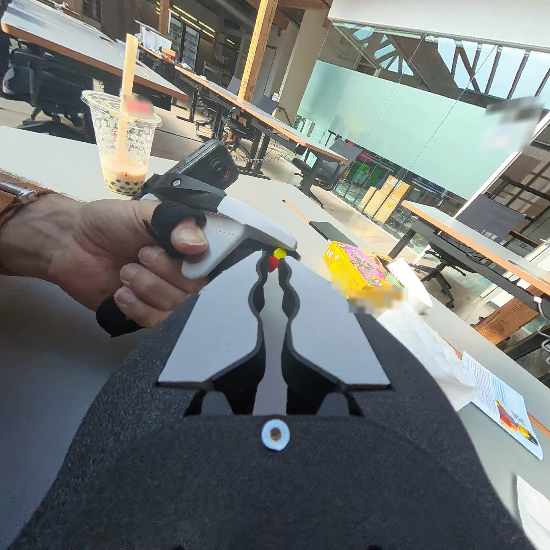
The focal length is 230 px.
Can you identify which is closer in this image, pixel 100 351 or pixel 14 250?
pixel 14 250

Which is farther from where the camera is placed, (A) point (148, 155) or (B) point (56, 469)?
(A) point (148, 155)

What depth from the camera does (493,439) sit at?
11.65 inches

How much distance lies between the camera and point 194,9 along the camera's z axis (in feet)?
15.641

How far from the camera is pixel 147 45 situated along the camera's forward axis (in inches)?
173.40

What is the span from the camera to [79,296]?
170 mm

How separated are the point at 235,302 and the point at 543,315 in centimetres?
183.8

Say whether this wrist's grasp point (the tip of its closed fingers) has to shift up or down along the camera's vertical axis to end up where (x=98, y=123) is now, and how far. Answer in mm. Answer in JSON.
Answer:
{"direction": "up", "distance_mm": 205}

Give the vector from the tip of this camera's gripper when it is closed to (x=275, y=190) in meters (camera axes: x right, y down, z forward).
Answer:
(0.001, -0.263, 0.607)

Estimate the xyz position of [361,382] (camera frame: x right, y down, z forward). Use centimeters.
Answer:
(2.4, 3.0, 6.4)

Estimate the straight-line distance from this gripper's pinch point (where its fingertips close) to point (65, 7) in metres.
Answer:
6.235

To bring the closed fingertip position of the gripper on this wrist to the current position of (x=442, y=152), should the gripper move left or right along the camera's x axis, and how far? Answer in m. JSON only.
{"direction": "right", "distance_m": 2.334}

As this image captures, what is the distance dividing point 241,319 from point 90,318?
0.214m

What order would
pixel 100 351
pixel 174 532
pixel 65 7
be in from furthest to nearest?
pixel 65 7 → pixel 100 351 → pixel 174 532

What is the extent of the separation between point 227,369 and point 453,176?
13.782 feet

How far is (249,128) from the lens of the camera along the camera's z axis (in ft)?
12.221

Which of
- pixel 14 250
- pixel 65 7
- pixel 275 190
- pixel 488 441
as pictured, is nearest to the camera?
pixel 14 250

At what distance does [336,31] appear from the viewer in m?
4.120

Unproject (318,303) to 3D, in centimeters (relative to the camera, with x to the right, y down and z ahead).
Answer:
(1.7, 1.1, 9.1)

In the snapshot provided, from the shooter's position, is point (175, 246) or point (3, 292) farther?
point (3, 292)

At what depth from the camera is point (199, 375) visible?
0.064 metres

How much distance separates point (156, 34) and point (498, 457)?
6.587 m

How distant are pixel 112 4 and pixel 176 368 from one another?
7041 millimetres

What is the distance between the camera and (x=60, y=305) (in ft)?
0.708

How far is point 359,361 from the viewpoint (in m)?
0.069

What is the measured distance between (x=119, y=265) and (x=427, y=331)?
31.2cm

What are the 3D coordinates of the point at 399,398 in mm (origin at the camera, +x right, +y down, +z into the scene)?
(33, 32, 60)
